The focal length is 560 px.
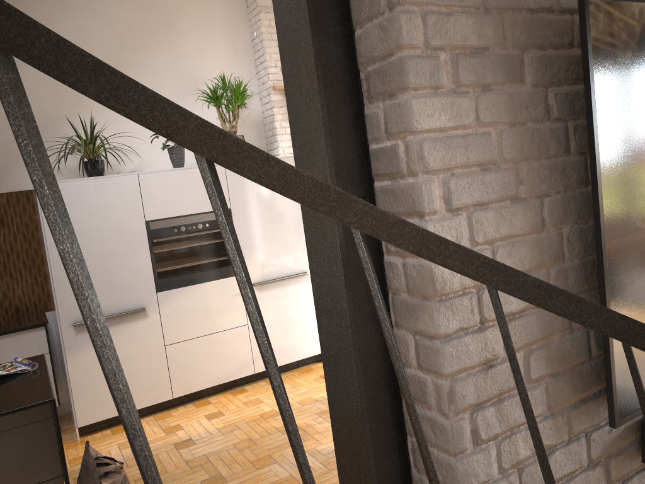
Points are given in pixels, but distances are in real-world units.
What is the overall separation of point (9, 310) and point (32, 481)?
2.41 metres

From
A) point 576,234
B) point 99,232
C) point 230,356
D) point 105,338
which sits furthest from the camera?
point 230,356

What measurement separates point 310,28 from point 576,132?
0.59m

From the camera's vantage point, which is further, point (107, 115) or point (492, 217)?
point (107, 115)

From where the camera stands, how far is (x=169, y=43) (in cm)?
545

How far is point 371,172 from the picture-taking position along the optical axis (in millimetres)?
1093

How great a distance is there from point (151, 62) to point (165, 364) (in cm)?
283

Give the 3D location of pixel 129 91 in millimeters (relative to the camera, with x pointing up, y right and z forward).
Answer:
(146, -222, 643)

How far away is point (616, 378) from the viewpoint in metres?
1.09

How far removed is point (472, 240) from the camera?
101 cm

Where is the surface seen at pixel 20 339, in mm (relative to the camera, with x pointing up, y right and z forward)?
(-933, -2315, 4278)

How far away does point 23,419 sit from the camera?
2.75 metres

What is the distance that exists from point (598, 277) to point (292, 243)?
13.8 feet

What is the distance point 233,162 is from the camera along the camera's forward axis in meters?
0.73

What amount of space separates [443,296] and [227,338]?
13.6ft

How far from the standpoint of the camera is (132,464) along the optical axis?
12.4ft

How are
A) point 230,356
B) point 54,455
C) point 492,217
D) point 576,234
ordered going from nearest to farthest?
point 492,217
point 576,234
point 54,455
point 230,356

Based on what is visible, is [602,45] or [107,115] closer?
[602,45]

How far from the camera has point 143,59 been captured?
17.5 feet

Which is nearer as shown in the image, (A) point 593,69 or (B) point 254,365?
(A) point 593,69

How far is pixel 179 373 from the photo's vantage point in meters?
4.69

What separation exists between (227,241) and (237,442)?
3564 millimetres

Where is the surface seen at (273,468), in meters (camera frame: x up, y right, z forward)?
(-1.55, -0.31, 3.47)
